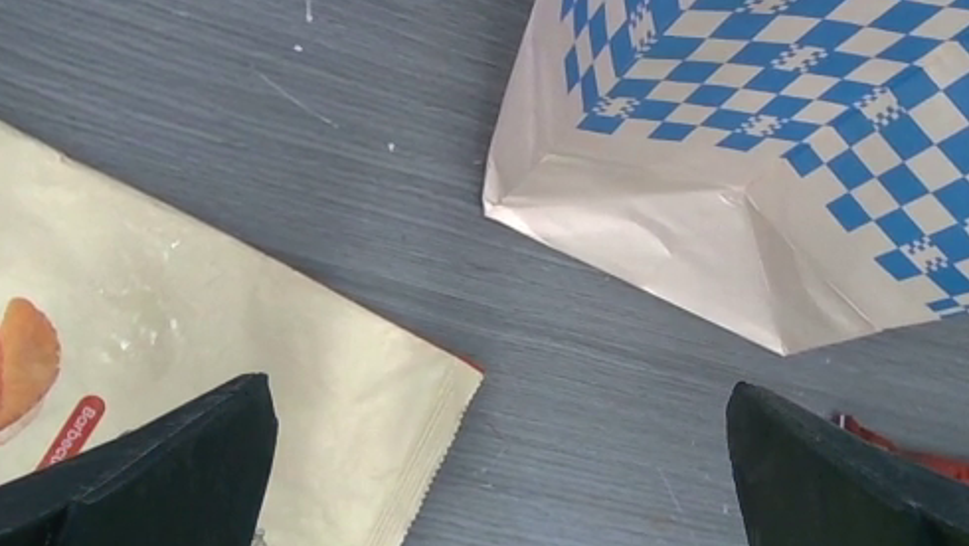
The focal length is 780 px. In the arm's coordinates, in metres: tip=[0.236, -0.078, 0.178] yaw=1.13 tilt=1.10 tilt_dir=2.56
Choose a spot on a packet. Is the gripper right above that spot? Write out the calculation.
Packet: pixel (60, 309)
Going straight down, the gripper lands at: (395, 426)
Offset right in the picture ≈ -0.117 m
Offset up in the picture ≈ 0.037 m
Picture right, in the arm's axes = (cos(yaw), sin(yaw)) = (cos(1.13), sin(1.13)) = (0.427, 0.904)
Picture up, in the arm's axes = (-sin(yaw), cos(yaw)) = (-0.904, 0.427)
Move = offset right * picture right + offset up * picture up = -0.117 * (0.427, 0.904) + 0.037 * (-0.904, 0.427) = (-0.083, -0.090) m
Target = tip + move = (0.236, -0.078) + (-0.083, -0.090) = (0.153, -0.168) m
Length of the move = sqrt((-0.083)^2 + (-0.090)^2) = 0.122 m
Lined up (within 0.02 m)? 0.122 >= 0.02, so no
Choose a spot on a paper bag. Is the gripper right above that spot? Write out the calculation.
Paper bag: pixel (823, 101)
Going straight down, the gripper lands at: (395, 426)
Offset right in the picture ≈ 0.099 m
Offset up in the picture ≈ 0.086 m
Picture right, in the arm's axes = (cos(yaw), sin(yaw)) = (cos(1.13), sin(1.13)) = (0.427, 0.904)
Picture up, in the arm's axes = (-sin(yaw), cos(yaw)) = (-0.904, 0.427)
Move = offset right * picture right + offset up * picture up = 0.099 * (0.427, 0.904) + 0.086 * (-0.904, 0.427) = (-0.035, 0.126) m
Target = tip + move = (0.236, -0.078) + (-0.035, 0.126) = (0.201, 0.048) m
Length of the move = sqrt((-0.035)^2 + 0.126^2) = 0.131 m
Lined up (within 0.02 m)? 0.131 >= 0.02, so no
